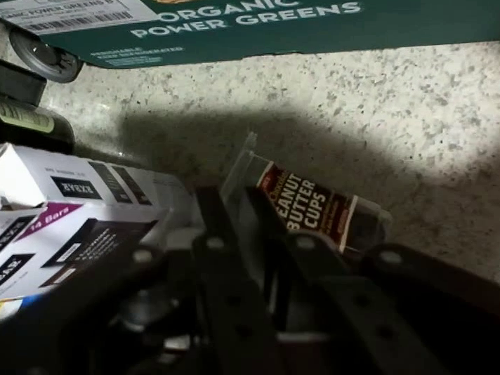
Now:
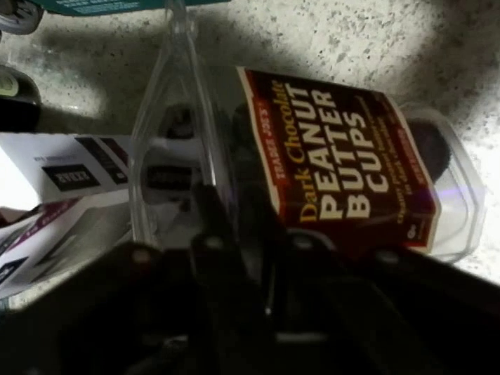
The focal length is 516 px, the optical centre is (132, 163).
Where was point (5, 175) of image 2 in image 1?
[19, 178]
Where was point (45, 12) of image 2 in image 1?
[84, 64]
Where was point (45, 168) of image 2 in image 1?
[54, 177]
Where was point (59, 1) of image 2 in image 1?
[93, 53]
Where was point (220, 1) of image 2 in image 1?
[233, 59]
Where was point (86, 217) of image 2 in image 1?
[88, 227]
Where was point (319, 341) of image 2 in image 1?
on the gripper
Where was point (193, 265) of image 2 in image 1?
on the gripper
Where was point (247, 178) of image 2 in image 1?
moved
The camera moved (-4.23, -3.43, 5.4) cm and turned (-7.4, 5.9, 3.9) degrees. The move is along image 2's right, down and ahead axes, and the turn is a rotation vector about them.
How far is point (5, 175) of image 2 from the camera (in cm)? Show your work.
In image 1: (19, 178)
Lens distortion: small
With the camera's turn undone = (19, 178) rotated by (7.4, -5.9, -3.9) degrees = (-40, 120)
Disparity in y = 120 − 175 = -55 px
Pixels from centre = 120 − 163 = -43 px
Depth = (focal length × move down − pixels from centre × move ahead) ÷ disparity = (516 × (-3.43) − (-43) × 5.4) ÷ (-55) = (-1769.88 − (-232.2)) ÷ (-55) = -1537.68 ÷ (-55) = 28.0 cm
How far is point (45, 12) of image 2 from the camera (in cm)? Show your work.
In image 1: (84, 64)
Lens distortion: small
With the camera's turn undone = (84, 64) rotated by (7.4, -5.9, -3.9) degrees = (18, -4)
Disparity in x = 18 − 45 = -27 px
Pixels from centre = 18 − 132 = -114 px
Depth = (focal length × move right − pixels from centre × move ahead) ÷ disparity = (516 × (-4.23) − (-114) × 5.4) ÷ (-27) = (-2182.68 − (-615.6)) ÷ (-27) = -1567.08 ÷ (-27) = 58.0 cm
